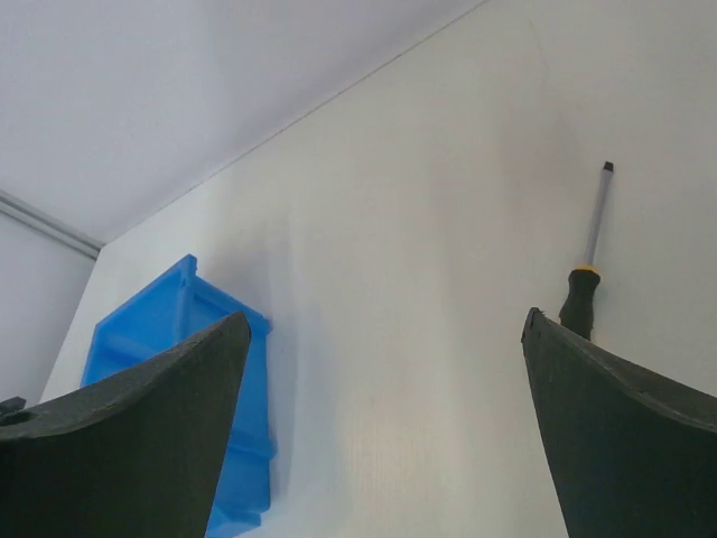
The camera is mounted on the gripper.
the surface at (183, 34) distance from lens	659 mm
d(the surface at (375, 322), the surface at (301, 24))	435 mm
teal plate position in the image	Teal plate not visible
distance the surface at (528, 114) to the screwdriver at (590, 242)	168 mm
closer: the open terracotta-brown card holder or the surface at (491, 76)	Can't see any open terracotta-brown card holder
